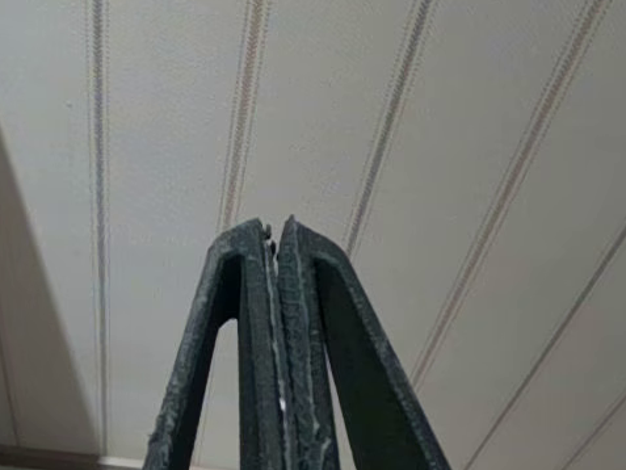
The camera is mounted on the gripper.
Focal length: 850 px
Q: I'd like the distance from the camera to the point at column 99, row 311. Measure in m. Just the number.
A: 0.924
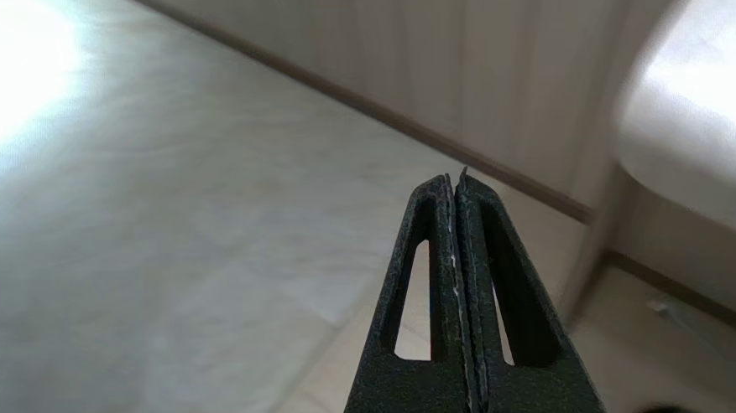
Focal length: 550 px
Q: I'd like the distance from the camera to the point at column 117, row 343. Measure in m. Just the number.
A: 1.116
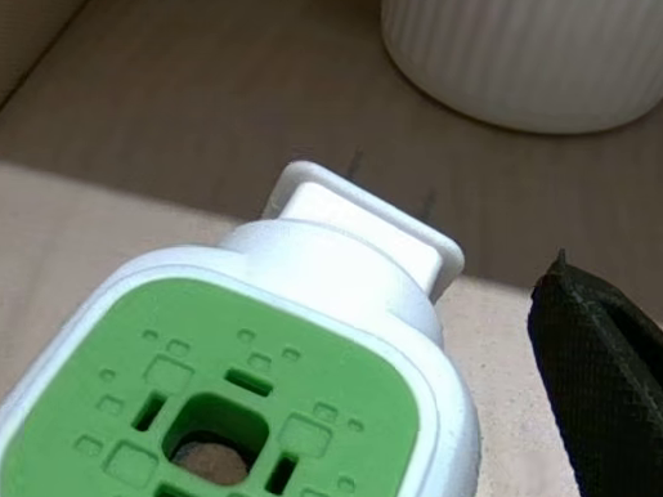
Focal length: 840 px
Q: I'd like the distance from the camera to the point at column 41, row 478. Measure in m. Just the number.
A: 0.073
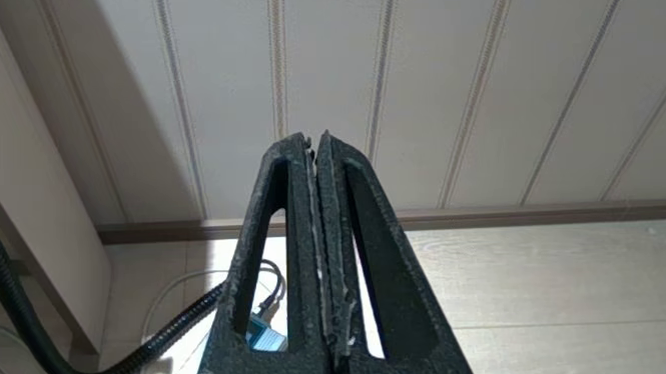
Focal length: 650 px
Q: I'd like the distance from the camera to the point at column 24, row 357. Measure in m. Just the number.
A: 0.920
